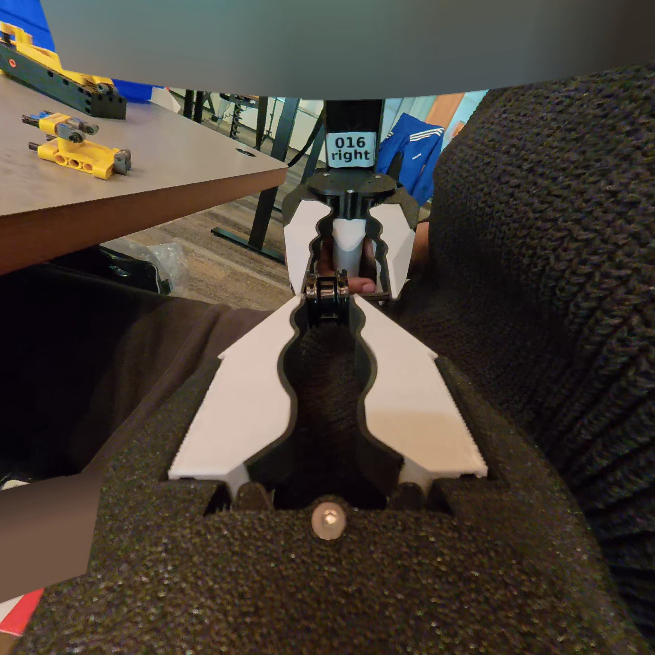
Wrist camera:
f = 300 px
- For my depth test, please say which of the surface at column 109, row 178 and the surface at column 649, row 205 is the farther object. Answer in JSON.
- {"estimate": "surface at column 109, row 178"}
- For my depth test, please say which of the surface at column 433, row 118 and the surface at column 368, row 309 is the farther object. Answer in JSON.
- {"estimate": "surface at column 433, row 118"}
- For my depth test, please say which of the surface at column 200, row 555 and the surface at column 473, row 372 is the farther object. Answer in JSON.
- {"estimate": "surface at column 473, row 372"}
